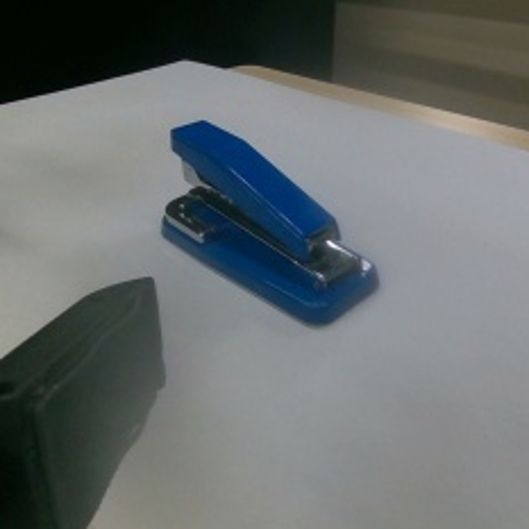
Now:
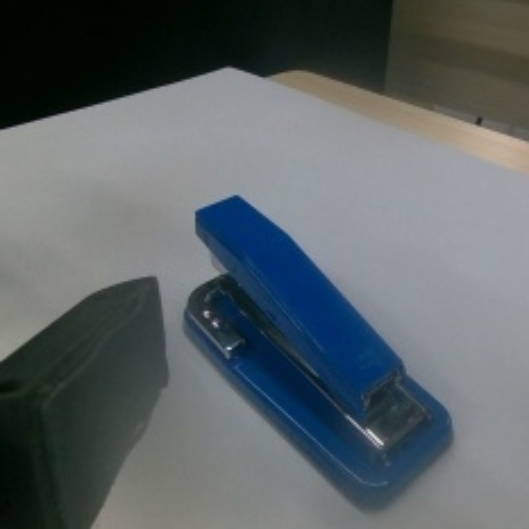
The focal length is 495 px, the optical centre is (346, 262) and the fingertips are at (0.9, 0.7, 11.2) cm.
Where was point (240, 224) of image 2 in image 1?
[208, 137]
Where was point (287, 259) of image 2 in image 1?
[246, 155]
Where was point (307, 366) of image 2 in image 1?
[266, 235]
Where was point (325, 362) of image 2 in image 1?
[278, 219]
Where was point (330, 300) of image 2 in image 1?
[281, 180]
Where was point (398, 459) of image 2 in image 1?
[336, 289]
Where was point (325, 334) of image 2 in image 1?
[278, 201]
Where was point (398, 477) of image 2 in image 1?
[335, 302]
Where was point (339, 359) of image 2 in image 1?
[288, 215]
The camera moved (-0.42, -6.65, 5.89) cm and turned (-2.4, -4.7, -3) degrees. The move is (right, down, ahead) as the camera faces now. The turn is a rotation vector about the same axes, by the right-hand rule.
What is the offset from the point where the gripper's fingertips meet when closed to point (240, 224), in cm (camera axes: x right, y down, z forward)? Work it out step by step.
Same point in image 1: (208, 137)
Lens distortion: small
With the camera's turn undone = (208, 137) rotated by (2.4, 4.7, 3) degrees = (257, 111)
Parallax in y = 111 − 224 = -113 px
Pixels from centre = 111 − 262 = -151 px
Depth = (focal length × move down − pixels from centre × move ahead) / parallax = (495 × (-6.65) − (-151) × 5.89) / (-113) = (-3291.75 − (-889.39)) / (-113) = -2402.36 / (-113) = 21.3 cm
Right of the camera = (x − centre x) × depth / focal length = (240 − 346) × 21.3 / 495 = -4.6 cm
Down from the camera = (y − centre y) × depth / focal length = (224 − 262) × 21.3 / 495 = -1.6 cm
Offset = (right, down, depth) − fingertips = (-4.6, -1.6, 21.3) − (0.9, 0.7, 11.2) = (-5.5, -2.3, 10.1) cm
If I closed now, would that point be between the fingertips? no
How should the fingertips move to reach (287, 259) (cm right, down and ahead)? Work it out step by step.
Same point in image 1: (246, 155)
Lens distortion: small
With the camera's turn undone = (246, 155) rotated by (2.4, 4.7, 3) degrees = (293, 131)
Parallax in y = 131 − 259 = -128 px
Pixels from centre = 131 − 262 = -131 px
Depth = (focal length × move down − pixels from centre × move ahead) / parallax = (495 × (-6.65) − (-131) × 5.89) / (-128) = (-3291.75 − (-771.59)) / (-128) = -2520.16 / (-128) = 19.7 cm
Right of the camera = (x − centre x) × depth / focal length = (287 − 346) × 19.7 / 495 = -2.3 cm
Down from the camera = (y − centre y) × depth / focal length = (259 − 262) × 19.7 / 495 = -0.1 cm
Offset = (right, down, depth) − fingertips = (-2.3, -0.1, 19.7) − (0.9, 0.7, 11.2) = (-3.2, -0.8, 8.5) cm
If I closed now, would that point be between the fingertips? no
